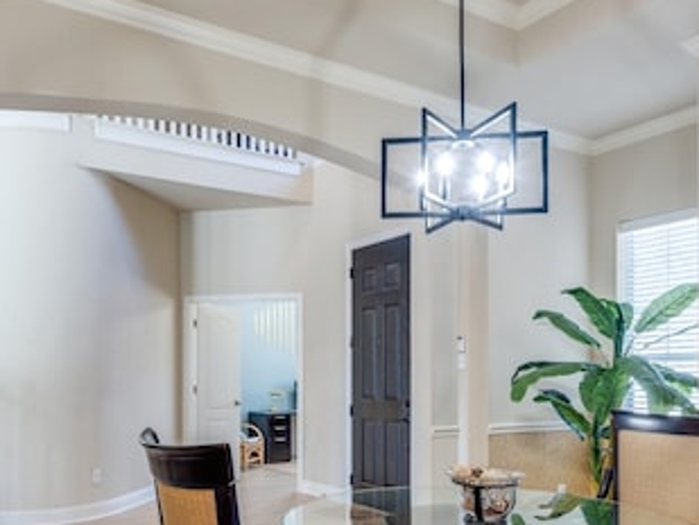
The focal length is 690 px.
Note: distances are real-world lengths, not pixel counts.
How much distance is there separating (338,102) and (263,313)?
6962mm

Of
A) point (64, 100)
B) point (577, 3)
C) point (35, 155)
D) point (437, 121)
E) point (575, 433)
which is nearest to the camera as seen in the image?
point (437, 121)

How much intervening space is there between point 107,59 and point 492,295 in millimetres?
2801

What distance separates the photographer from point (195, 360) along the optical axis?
7154 millimetres

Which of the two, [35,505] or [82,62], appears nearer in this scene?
[82,62]

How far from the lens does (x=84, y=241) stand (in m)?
5.90

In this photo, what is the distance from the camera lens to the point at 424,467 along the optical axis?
16.2 feet

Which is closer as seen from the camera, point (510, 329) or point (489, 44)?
point (489, 44)

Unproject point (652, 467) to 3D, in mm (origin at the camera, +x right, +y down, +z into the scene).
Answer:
(1289, 878, 2916)

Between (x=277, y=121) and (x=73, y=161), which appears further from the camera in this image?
(x=73, y=161)

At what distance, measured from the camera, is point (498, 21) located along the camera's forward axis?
4.03 meters

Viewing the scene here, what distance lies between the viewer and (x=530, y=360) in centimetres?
485

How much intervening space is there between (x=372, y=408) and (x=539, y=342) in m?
1.61

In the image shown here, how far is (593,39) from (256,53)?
174cm

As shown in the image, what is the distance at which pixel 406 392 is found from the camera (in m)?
5.36

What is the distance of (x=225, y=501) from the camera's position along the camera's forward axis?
1.52m

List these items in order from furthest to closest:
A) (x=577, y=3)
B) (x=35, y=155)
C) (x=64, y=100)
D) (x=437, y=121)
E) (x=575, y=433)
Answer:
(x=35, y=155), (x=575, y=433), (x=577, y=3), (x=64, y=100), (x=437, y=121)

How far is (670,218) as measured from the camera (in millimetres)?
4700

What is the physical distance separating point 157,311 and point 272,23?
4002 millimetres

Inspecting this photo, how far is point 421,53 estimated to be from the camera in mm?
3869

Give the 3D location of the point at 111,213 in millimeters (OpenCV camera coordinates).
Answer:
(-2122, -413, 6207)

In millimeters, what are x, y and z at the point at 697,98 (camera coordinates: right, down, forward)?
(2028, -932, 4276)

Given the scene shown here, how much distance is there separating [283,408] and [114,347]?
4.17 metres
